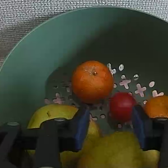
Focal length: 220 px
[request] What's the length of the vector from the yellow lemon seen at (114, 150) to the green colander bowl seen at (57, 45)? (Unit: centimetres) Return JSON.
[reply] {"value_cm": 11.9}
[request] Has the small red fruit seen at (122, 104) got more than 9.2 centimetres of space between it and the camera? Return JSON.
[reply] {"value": true}
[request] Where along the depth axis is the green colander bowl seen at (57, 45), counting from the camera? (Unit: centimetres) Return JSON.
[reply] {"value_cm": 20.8}
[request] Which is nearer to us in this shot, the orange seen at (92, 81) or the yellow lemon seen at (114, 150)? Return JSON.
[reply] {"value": "yellow lemon"}
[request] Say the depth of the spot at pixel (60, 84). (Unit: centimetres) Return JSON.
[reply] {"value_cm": 23.4}
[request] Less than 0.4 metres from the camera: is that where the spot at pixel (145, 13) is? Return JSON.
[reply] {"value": true}
